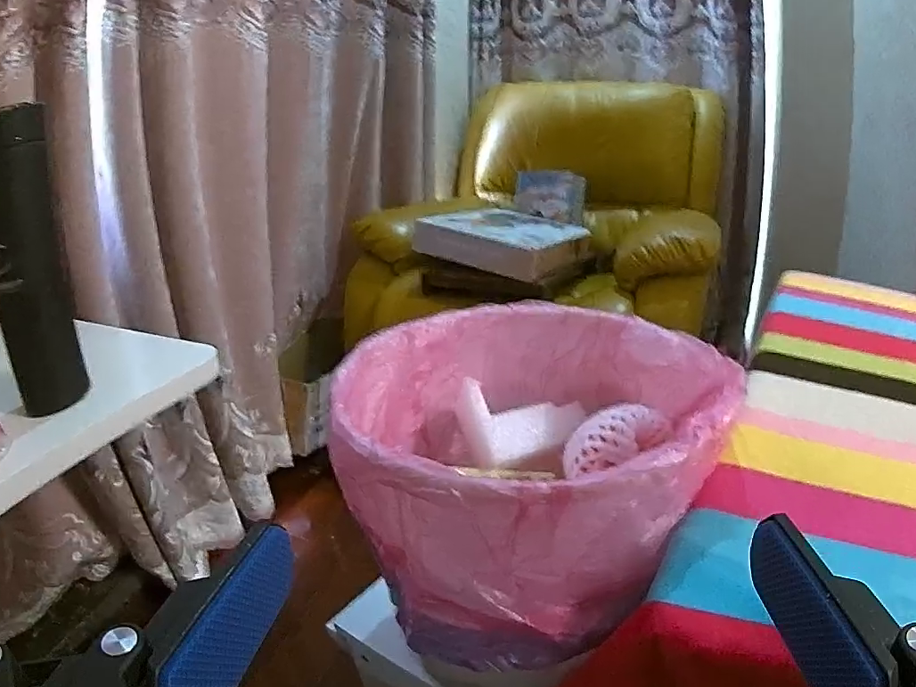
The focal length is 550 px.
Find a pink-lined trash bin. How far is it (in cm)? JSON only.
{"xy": [502, 572], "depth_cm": 22.5}
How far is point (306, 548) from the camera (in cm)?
115.7
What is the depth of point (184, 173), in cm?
80.0
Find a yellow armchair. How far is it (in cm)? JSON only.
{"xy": [645, 146], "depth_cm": 152.5}
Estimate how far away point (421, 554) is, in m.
0.233
